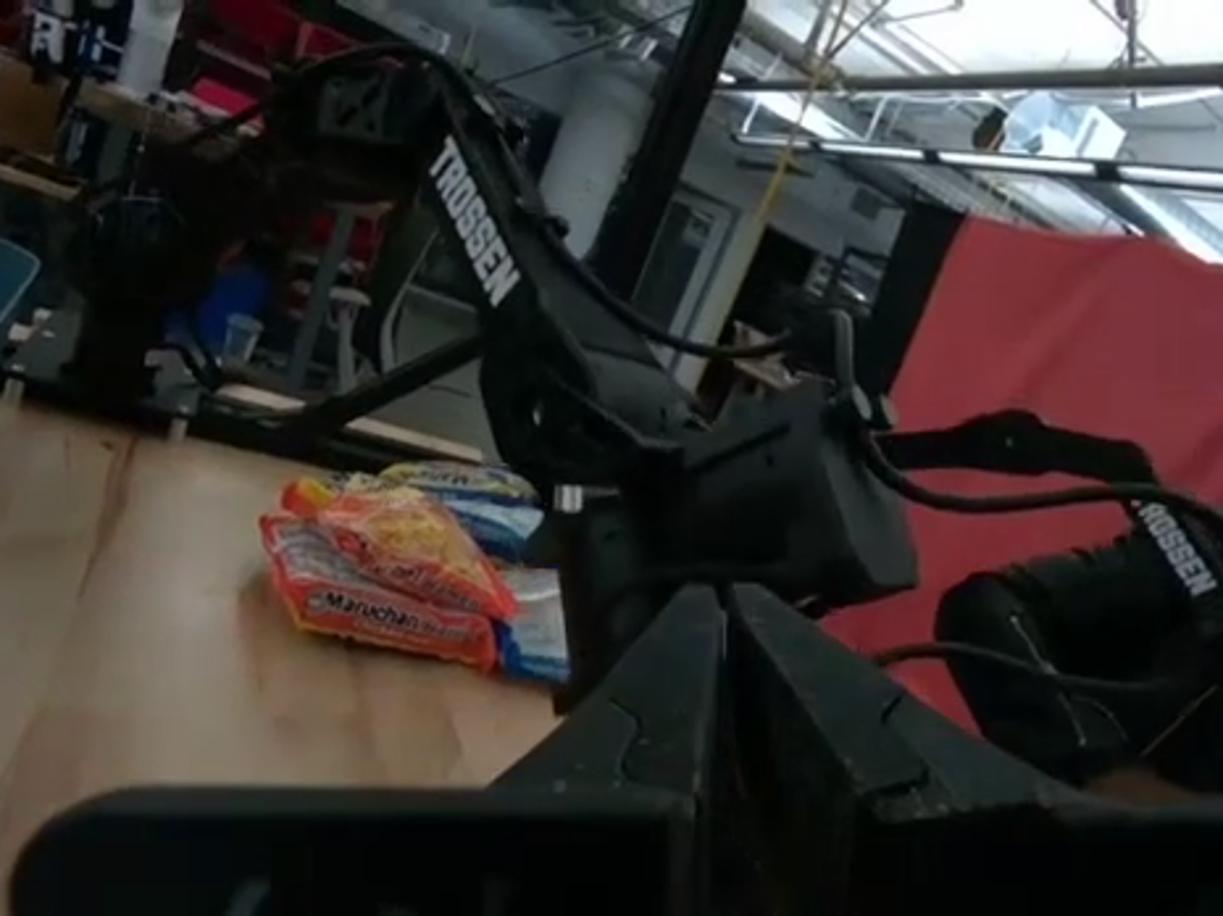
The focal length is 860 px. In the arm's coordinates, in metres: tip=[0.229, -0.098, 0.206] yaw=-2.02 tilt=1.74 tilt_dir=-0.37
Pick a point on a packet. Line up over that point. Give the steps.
Packet: at (343, 606)
Where the gripper would land: below the image
Offset right in the image ≈ -0.127 m
Offset up in the image ≈ 0.340 m
Image right, in the arm's axes = (cos(yaw), sin(yaw)) = (cos(-2.02), sin(-2.02)) = (-0.434, -0.901)
Image up, in the arm's axes = (-sin(yaw), cos(yaw)) = (0.901, -0.434)
Move = offset right × image right + offset up × image up = -0.127 × (-0.434, -0.901) + 0.340 × (0.901, -0.434) = (0.361, -0.033) m
New position = tip + move = (0.229, -0.098) + (0.361, -0.033) = (0.590, -0.131) m
Distance to move = √(0.361² + (-0.033)²) = 0.363 m
Lined up already (within 0.02 m)? 0.363 ≥ 0.02, so no
